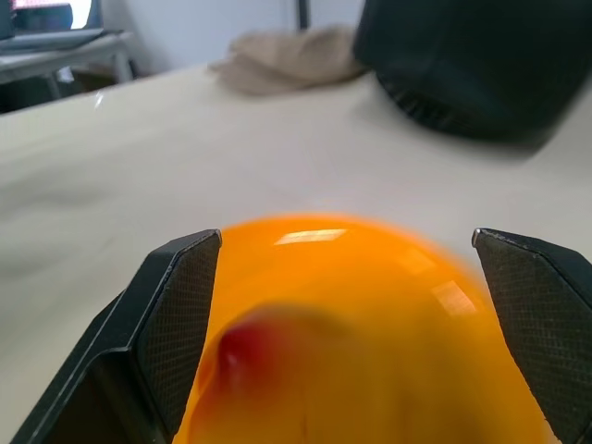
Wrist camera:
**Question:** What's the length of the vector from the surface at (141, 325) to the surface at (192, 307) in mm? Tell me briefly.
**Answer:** Straight line: 20 mm.

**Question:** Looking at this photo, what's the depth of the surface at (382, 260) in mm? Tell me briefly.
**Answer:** 217 mm or so.

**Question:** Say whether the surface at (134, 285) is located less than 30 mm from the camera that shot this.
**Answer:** no

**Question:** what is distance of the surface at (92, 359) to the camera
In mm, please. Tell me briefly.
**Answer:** Estimated at 56 mm.

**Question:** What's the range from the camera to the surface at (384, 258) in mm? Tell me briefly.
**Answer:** Roughly 218 mm from the viewpoint.

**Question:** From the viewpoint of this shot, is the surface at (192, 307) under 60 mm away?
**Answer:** no

